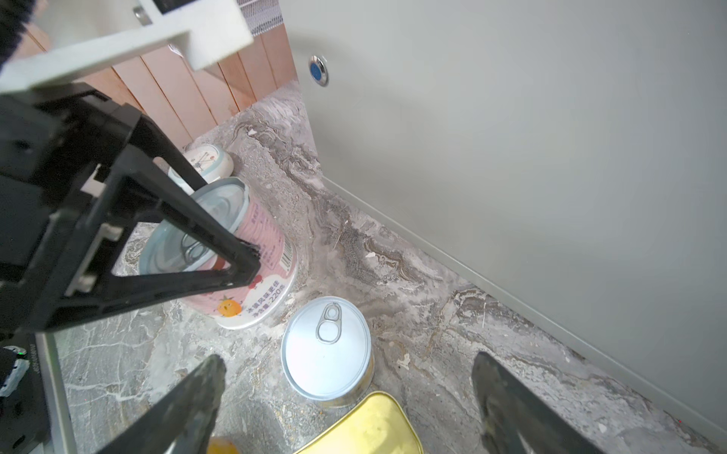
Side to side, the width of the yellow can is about seven centimetres.
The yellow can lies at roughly twenty-one centimetres from the camera.
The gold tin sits eighteen centimetres from the camera.
